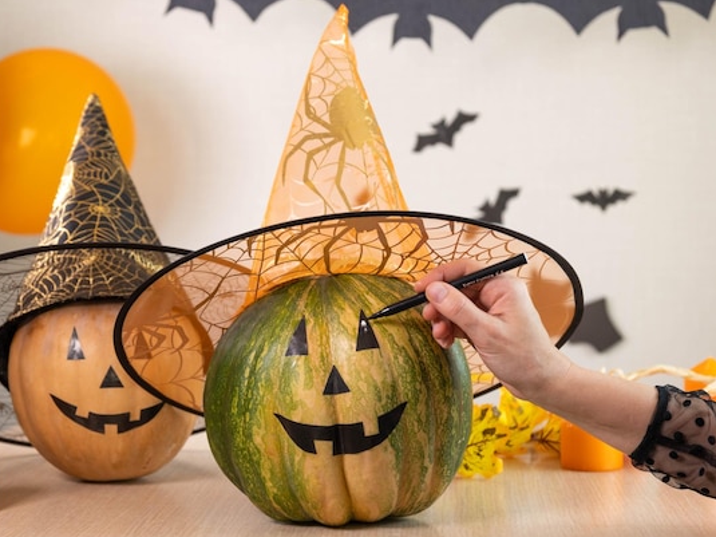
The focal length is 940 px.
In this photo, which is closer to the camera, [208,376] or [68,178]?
[208,376]

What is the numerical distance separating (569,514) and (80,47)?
2665 millimetres

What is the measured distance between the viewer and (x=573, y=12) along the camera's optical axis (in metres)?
3.02

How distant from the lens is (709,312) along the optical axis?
9.99 feet

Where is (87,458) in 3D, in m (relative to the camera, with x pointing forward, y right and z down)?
(1.08, -0.31, 0.22)

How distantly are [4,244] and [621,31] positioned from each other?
2130mm

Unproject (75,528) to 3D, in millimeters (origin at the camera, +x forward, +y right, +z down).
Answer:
(876, -265, 243)

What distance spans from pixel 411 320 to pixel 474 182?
2.26m

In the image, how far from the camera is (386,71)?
3066mm

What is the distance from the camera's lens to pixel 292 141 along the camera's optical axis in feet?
3.08

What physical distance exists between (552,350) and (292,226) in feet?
0.79

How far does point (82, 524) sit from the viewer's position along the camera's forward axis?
35.1 inches

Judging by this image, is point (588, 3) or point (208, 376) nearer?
point (208, 376)

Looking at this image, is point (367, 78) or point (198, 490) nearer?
point (198, 490)

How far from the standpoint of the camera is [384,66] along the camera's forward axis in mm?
3066

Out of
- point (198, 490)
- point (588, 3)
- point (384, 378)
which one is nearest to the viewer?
point (384, 378)

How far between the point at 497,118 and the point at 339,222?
2338mm

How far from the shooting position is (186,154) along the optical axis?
3116 millimetres

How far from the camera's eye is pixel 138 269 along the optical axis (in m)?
1.09

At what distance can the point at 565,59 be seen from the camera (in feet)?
9.95

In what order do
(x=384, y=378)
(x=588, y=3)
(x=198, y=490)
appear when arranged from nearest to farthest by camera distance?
1. (x=384, y=378)
2. (x=198, y=490)
3. (x=588, y=3)

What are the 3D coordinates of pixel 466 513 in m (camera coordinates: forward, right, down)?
(0.91, 0.11, 0.24)

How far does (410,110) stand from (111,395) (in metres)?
2.15
